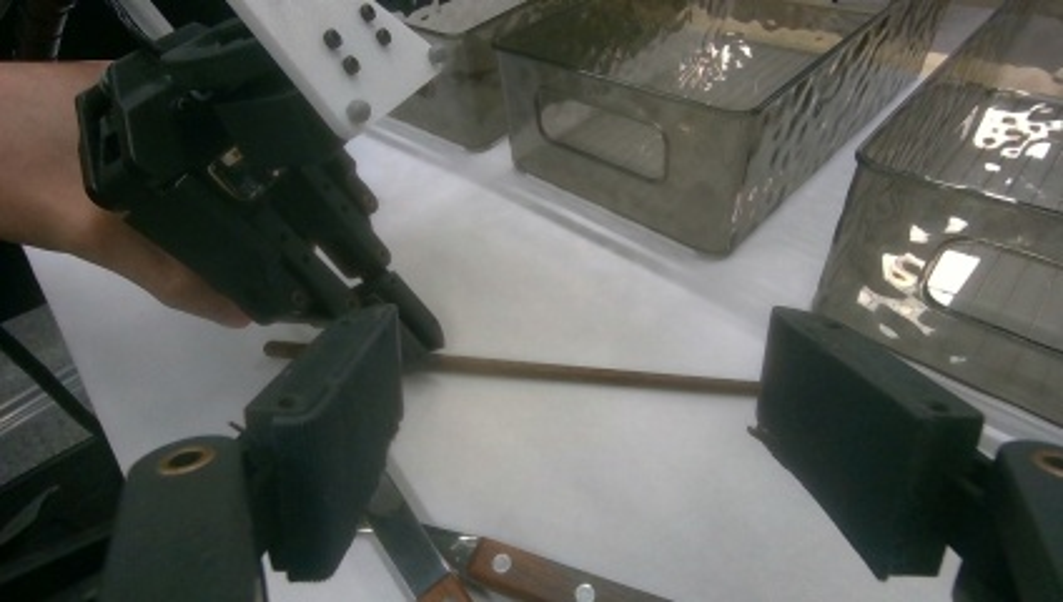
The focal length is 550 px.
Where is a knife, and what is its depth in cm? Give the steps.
Location: (427, 558)
Edge pixels: (392, 560), (427, 536)
Apparent size = √((427 − 392)² + (560 − 536)²) = 42 px
Actual size ≈ 1.3 cm
Depth = focal length × actual size ÷ apparent size = 550 × 1.3 ÷ 42 = 17.0 cm
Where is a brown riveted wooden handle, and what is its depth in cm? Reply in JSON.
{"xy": [517, 573], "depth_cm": 16.5}
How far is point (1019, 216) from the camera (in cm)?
15.7
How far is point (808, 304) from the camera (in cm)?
24.1
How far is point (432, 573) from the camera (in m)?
0.17
